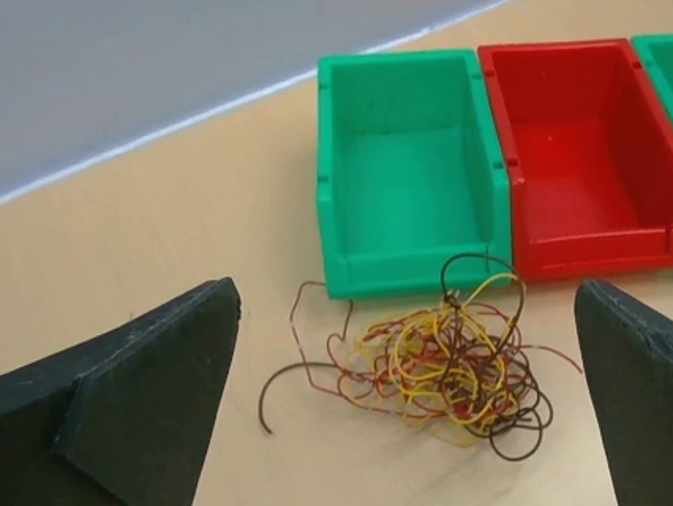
Compute the depth of the counter seen at 157,247 in camera coordinates. Report lengths in centimetres.
=> 45.2 cm
How far are the counter seen at 157,247 and the green bin seen at 402,176 from each other, in centimetres?
=> 19.0 cm
How wide is the green bin seen at 402,176 where the fingers would close on it, in centimetres?
=> 11.8 cm
Estimate the distance between the camera and the green bin seen at 402,176. Report lengths in centimetres.
=> 49.1 cm
